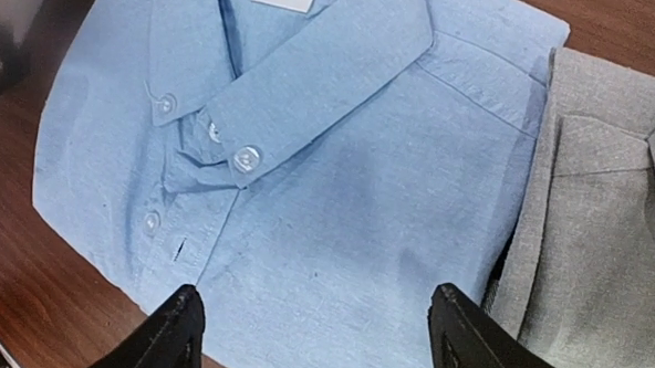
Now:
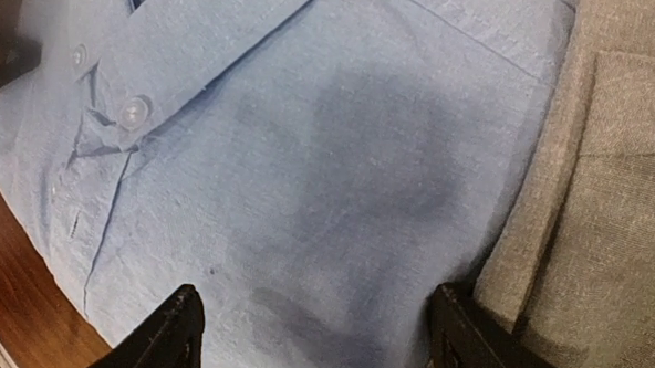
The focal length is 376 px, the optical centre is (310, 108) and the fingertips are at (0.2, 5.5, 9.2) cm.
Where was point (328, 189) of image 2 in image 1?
[401, 211]
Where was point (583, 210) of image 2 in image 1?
[558, 207]
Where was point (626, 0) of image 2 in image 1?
[579, 84]
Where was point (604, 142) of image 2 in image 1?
[568, 167]
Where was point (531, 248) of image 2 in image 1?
[538, 230]
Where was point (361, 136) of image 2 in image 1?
[421, 175]
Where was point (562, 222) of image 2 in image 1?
[548, 215]
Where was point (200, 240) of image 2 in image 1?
[309, 252]
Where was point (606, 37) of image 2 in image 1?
[567, 106]
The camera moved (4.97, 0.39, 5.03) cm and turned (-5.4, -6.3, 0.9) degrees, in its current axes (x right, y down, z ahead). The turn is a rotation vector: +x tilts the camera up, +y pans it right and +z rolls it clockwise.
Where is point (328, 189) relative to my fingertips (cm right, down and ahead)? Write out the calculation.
Match in image 1: (401, 211)
Lens distortion: small
Without the rotation = (401, 211) rotated by (5.4, 6.3, -0.9) degrees = (445, 175)
Parallax in x = 445 - 328 = 117 px
Pixels from centre = 445 - 310 = 135 px
Depth = (focal length * move right - pixels from centre * move ahead) / parallax = (376 * 4.97 - 135 * 5.03) / 117 = (1868.72 - 679.05) / 117 = 1189.67 / 117 = 10.2 cm
Right of the camera = (x - centre x) * depth / focal length = (328 - 310) * 10.2 / 376 = 0.5 cm
Down from the camera = (y - centre y) * depth / focal length = (189 - 108) * 10.2 / 376 = 2.2 cm
From the fingertips = (right, down, depth) - fingertips = (0.5, 2.2, 10.2) - (0.2, 5.5, 9.2) = (0.3, -3.3, 1.0) cm
Between the fingers? no
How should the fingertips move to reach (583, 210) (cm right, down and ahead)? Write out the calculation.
Match in image 1: (558, 207)
Lens distortion: too large to triangulate
Depth: about 7.2 cm
Right of the camera: about 6.6 cm
Down from the camera: about 2.5 cm
From the fingertips = (right, down, depth) - fingertips = (6.6, 2.5, 7.2) - (0.2, 5.5, 9.2) = (6.4, -3.0, -2.0) cm
Between the fingers? no
